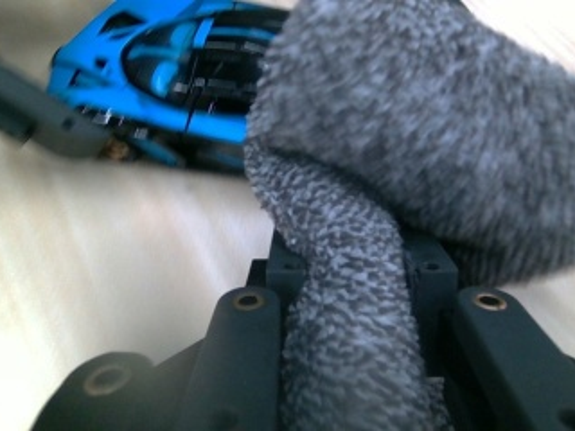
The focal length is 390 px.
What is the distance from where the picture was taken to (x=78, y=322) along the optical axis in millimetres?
123

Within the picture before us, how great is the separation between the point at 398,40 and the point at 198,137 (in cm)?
7.4

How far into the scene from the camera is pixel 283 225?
0.087 meters

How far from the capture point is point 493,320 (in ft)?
0.204

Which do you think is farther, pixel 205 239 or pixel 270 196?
pixel 205 239

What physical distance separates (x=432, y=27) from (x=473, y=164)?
27 mm

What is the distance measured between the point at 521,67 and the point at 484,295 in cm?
4.4

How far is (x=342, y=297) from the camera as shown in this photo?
7.1cm

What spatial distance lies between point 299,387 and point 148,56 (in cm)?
11.8

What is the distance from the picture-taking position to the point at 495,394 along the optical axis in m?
0.051

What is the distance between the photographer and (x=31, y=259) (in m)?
0.133

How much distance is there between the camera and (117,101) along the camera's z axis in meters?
0.130

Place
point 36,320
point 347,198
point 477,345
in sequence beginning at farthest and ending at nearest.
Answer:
point 36,320, point 347,198, point 477,345

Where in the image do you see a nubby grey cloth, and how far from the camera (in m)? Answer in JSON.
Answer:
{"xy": [460, 135], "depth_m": 0.072}

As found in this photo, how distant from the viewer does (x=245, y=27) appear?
0.409ft

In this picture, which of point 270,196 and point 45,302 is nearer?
point 270,196

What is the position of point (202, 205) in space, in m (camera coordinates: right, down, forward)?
(-0.029, -0.003, 0.138)

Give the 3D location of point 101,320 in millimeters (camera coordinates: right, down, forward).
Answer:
(-57, 32, 123)
